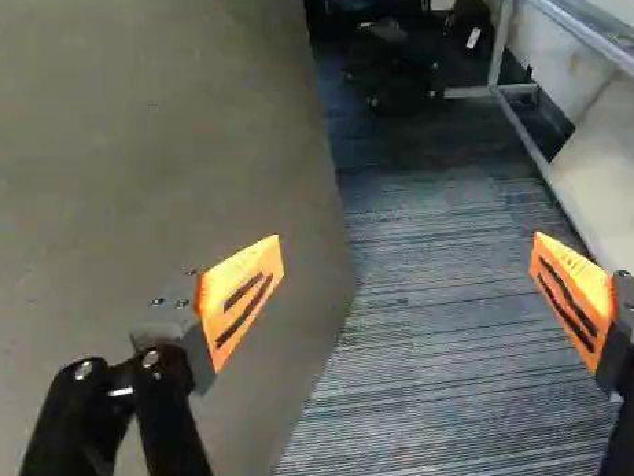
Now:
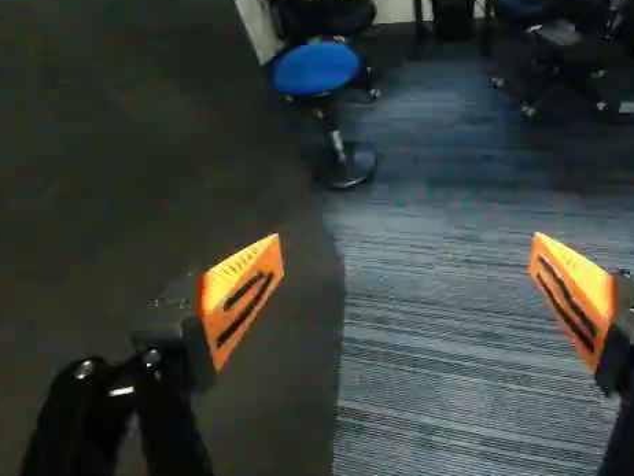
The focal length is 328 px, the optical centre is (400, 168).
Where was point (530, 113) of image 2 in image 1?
[374, 102]
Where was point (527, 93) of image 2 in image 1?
[370, 85]
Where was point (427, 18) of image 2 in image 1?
hidden
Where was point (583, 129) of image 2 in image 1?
[418, 115]
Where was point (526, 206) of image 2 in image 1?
[363, 188]
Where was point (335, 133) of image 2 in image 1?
hidden
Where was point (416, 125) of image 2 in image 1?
hidden
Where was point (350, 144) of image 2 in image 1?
hidden
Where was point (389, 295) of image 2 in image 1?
hidden
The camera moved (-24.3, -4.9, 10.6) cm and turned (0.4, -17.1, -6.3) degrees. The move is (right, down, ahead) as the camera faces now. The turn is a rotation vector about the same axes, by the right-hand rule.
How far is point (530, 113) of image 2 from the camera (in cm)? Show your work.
Same point in image 1: (374, 102)
Lens distortion: small
Without the rotation = (374, 102) rotated by (-0.4, 17.1, 6.3) degrees = (480, 106)
Parallax in x = 480 - 530 = -50 px
Pixels from centre = 480 - 400 = 80 px
Depth = (focal length * move right - pixels from centre * move ahead) / parallax = (328 * (-24.3) - 80 * 10.6) / (-50) = (-7970.4 - 848) / (-50) = -8818.4 / (-50) = 176.4 cm
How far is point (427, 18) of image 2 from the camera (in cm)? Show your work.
Same point in image 1: hidden, so can't triangulate
Depth ≈ 283.9 cm
